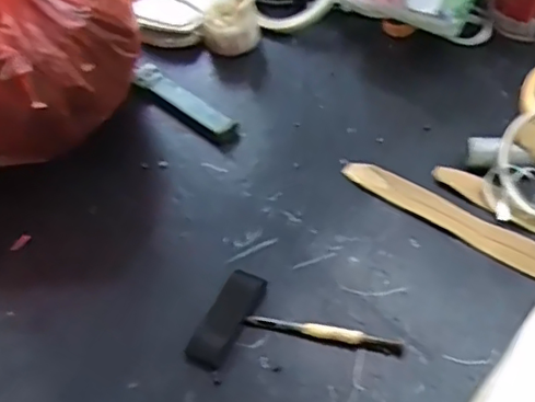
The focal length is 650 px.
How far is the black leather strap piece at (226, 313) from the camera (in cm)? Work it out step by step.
Edge pixels: (255, 275), (199, 365)
True size across the line of sight ≈ 6.1 cm
Apparent size = √((255 - 199)² + (365 - 275)²) = 106 px
Distance from the camera = focal length × true size / apparent size = 650 × 6.1 / 106 = 37.4 cm
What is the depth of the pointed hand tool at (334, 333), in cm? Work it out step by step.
Edge pixels: (245, 318), (404, 347)
True size across the line of sight ≈ 9.2 cm
Apparent size = √((404 - 245)² + (347 - 318)²) = 162 px
Distance from the camera = focal length × true size / apparent size = 650 × 9.2 / 162 = 36.9 cm
